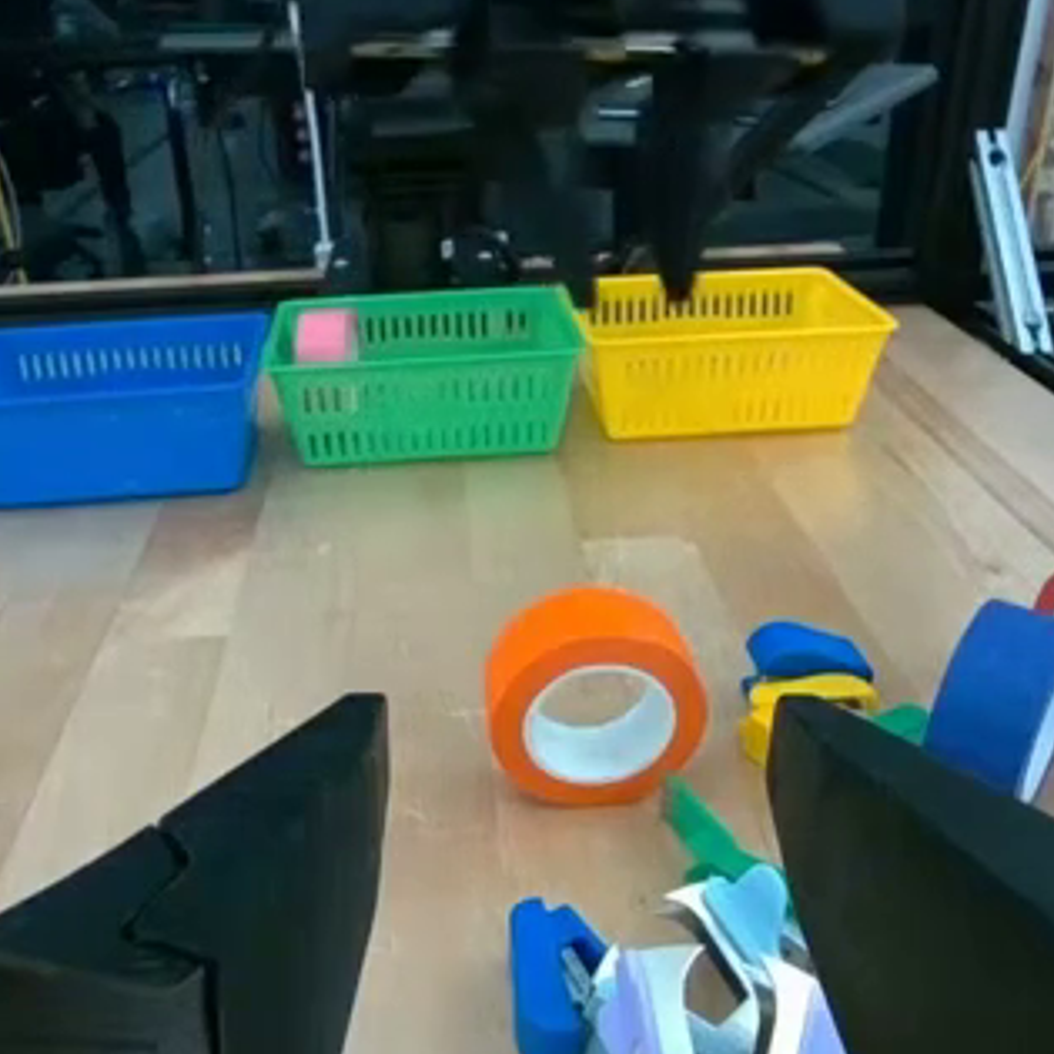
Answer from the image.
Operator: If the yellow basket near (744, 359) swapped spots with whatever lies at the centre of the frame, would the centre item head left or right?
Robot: right
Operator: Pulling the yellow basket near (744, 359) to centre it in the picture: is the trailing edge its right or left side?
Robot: right
